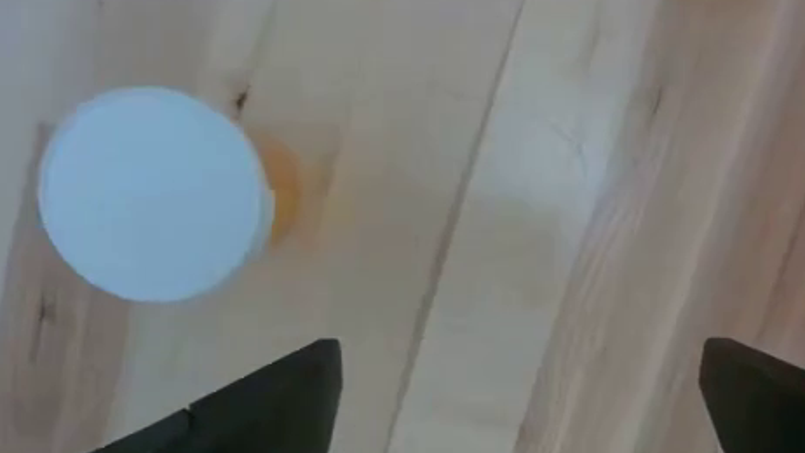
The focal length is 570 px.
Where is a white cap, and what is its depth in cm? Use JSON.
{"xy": [154, 194], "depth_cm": 11.7}
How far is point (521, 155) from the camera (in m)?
0.190
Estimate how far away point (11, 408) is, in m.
0.183
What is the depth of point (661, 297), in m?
0.202
